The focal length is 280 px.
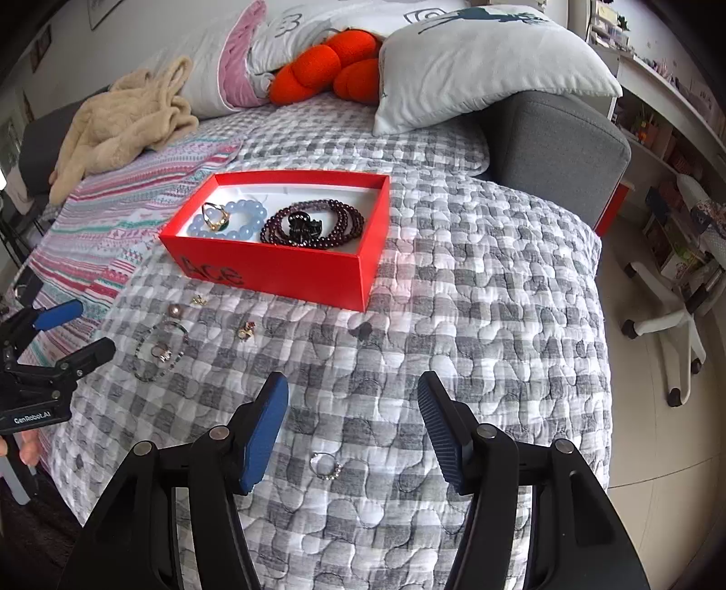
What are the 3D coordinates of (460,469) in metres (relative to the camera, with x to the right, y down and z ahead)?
(0.030, 0.046, 0.065)

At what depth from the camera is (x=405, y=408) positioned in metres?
0.160

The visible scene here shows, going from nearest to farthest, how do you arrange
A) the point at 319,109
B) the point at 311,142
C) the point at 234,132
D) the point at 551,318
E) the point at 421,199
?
the point at 551,318
the point at 421,199
the point at 311,142
the point at 319,109
the point at 234,132

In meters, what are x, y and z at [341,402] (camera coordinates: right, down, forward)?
(-0.008, 0.059, 0.165)

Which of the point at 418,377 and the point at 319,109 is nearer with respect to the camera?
the point at 418,377

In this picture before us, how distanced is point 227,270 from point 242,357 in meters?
0.072

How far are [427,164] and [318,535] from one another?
43.2cm

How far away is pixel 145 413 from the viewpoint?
0.159m

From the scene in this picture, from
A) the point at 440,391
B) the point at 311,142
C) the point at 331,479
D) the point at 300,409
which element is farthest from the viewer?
the point at 311,142

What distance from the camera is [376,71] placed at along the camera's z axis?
17.01 inches

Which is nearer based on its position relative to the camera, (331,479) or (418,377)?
(331,479)

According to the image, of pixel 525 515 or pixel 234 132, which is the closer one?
pixel 525 515

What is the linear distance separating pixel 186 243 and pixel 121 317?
0.418 ft

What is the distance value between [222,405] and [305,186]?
0.618 ft

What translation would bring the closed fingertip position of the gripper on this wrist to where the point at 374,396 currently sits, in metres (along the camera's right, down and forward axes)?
(0.011, 0.019, 0.037)

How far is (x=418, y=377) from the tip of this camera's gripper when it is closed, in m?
0.058

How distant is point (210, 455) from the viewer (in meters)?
0.063

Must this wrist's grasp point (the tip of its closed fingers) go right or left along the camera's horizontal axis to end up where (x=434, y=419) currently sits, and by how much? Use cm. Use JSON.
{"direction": "right", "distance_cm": 2.7}

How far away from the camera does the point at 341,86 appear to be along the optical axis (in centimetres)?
52.7

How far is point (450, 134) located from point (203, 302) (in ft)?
1.513

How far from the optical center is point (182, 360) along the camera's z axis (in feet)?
0.613

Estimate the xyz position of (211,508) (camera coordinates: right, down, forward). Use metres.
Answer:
(-0.033, 0.047, 0.045)

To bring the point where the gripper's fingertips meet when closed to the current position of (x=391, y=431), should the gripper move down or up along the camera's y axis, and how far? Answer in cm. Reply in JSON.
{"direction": "down", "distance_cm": 3.8}

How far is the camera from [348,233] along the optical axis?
192 mm

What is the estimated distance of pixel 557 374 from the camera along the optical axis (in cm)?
16.1

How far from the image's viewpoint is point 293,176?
0.733 ft

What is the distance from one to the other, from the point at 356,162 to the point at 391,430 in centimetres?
31.8
